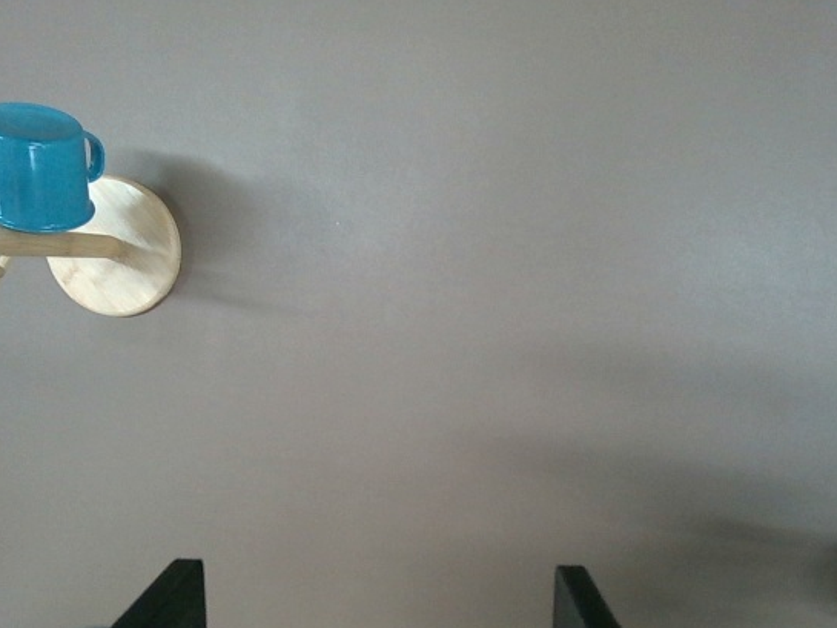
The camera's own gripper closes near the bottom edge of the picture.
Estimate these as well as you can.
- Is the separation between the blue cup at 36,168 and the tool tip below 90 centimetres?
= yep
